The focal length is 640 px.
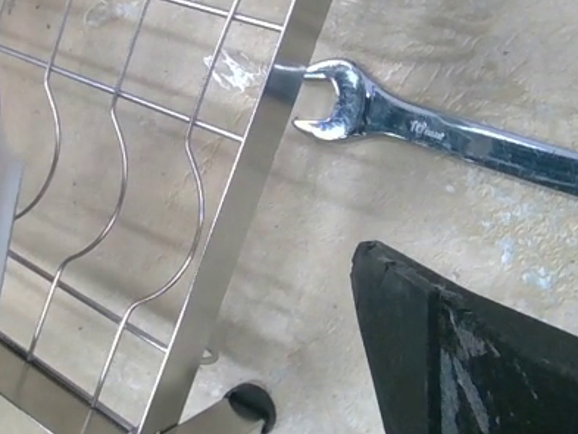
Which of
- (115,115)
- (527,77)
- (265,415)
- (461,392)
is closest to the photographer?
(461,392)

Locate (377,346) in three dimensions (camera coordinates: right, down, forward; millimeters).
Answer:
(17, 27, 140)

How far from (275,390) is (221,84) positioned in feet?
0.437

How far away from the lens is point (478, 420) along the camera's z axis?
9.7cm

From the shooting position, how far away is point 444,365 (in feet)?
0.351

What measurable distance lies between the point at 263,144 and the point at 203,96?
0.087m

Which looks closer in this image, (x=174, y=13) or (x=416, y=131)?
(x=416, y=131)

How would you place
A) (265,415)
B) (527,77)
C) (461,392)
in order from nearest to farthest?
(461,392)
(527,77)
(265,415)

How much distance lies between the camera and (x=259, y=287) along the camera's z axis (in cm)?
27.5

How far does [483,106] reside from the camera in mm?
244

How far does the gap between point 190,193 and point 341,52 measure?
0.292 ft

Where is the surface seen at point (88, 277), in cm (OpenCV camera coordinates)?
(-9.9, 3.0, 30.5)

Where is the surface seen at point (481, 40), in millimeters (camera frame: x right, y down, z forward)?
(68, -64, 244)

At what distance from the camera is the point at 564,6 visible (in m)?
0.235

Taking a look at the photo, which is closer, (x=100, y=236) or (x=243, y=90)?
(x=243, y=90)

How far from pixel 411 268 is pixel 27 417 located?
6.40 inches

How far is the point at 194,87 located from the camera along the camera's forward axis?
0.931 feet

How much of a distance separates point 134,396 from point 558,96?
0.216 m

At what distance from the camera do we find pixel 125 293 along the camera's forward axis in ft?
0.978

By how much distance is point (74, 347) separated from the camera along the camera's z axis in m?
0.309

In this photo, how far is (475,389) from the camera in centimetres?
9.8

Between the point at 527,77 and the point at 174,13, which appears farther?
the point at 174,13

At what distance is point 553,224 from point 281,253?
0.100 metres
